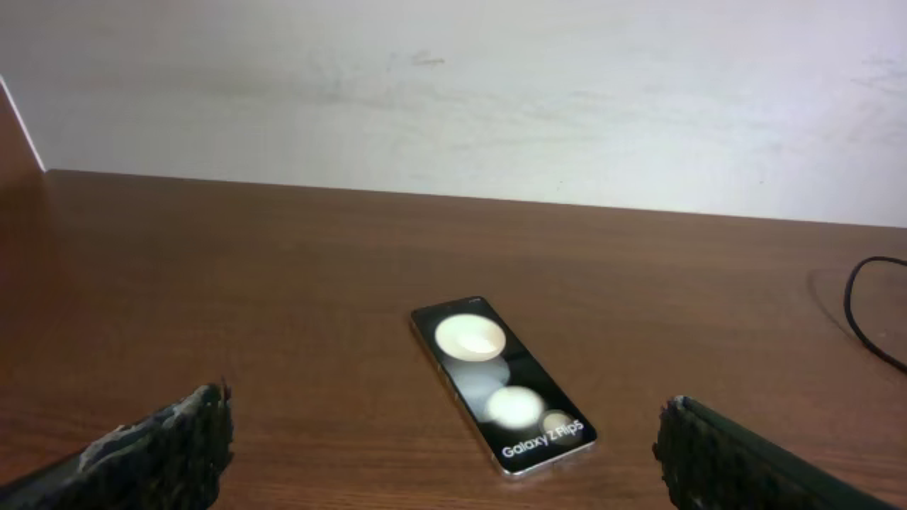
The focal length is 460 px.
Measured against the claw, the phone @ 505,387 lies right.
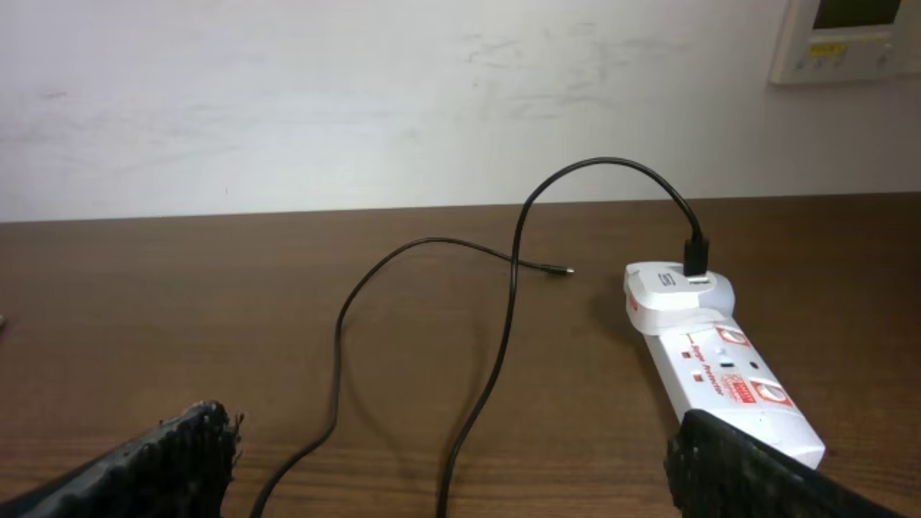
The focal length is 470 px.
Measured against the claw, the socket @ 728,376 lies right.
